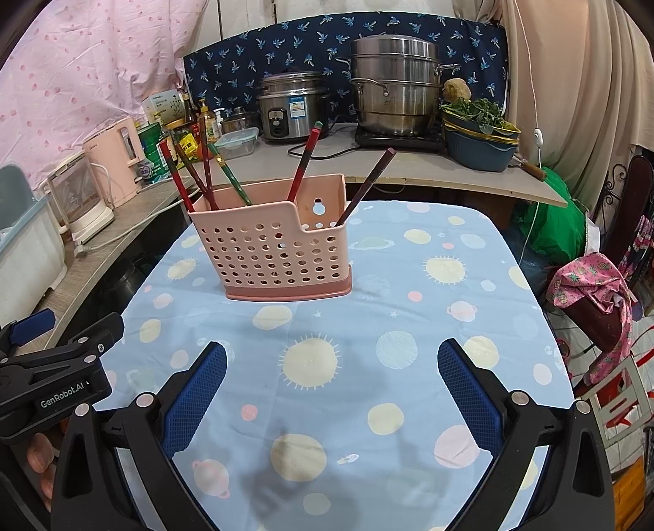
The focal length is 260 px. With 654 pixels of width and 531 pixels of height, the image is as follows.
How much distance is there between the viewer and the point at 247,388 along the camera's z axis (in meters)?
0.259

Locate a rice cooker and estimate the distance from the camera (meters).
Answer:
(288,108), 0.746 meters

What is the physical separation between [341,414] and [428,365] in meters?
0.106

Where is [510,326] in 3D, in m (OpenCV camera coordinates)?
(0.239, 0.078, 0.274)

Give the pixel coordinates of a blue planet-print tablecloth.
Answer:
[416, 410]

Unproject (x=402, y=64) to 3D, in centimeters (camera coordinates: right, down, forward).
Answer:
(20.3, -55.2, 53.9)

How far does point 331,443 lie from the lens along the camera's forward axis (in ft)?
0.677

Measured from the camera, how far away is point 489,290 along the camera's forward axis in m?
0.324

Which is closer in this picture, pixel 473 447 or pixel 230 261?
pixel 473 447

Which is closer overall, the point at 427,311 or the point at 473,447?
the point at 473,447

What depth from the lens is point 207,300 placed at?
1.209 feet

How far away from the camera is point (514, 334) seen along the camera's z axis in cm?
26.3

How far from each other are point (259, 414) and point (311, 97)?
2.891 feet

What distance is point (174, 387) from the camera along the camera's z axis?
7.2 centimetres

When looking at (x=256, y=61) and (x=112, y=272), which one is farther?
(x=256, y=61)

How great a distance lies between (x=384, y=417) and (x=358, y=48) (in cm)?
86.5

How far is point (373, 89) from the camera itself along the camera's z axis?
61.8 cm

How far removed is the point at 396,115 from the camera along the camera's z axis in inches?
25.62

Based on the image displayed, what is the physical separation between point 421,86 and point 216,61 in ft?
3.074
